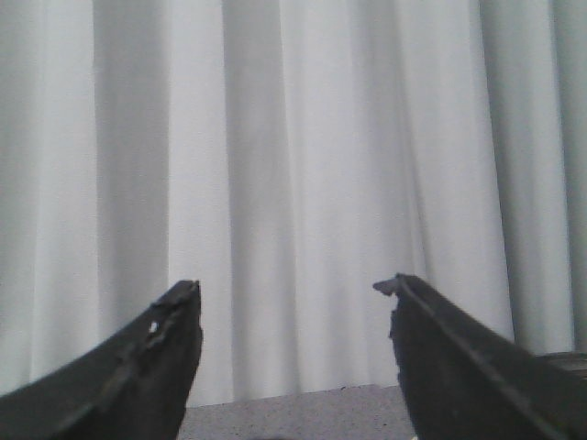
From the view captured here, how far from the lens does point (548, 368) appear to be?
72mm

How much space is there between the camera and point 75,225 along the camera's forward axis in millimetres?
623

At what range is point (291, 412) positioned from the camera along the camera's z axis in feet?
1.991

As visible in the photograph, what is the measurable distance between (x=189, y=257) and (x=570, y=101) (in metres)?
0.621

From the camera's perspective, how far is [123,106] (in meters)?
0.636

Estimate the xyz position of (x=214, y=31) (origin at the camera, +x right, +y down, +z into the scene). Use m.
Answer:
(-0.111, -0.237, 0.632)

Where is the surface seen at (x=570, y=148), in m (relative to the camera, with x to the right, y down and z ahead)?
(0.427, -0.083, 0.703)

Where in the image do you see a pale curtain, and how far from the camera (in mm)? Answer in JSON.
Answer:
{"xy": [293, 137], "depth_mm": 671}

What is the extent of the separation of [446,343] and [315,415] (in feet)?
1.876

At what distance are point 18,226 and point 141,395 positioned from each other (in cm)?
70.1

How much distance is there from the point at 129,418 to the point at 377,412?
23.23 inches

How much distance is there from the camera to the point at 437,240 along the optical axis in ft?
2.186

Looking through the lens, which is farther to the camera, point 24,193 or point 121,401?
point 24,193

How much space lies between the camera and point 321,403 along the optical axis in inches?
24.48

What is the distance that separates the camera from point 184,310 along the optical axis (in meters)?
0.095

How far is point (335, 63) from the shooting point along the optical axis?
0.640 m

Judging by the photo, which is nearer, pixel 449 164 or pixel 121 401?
pixel 121 401
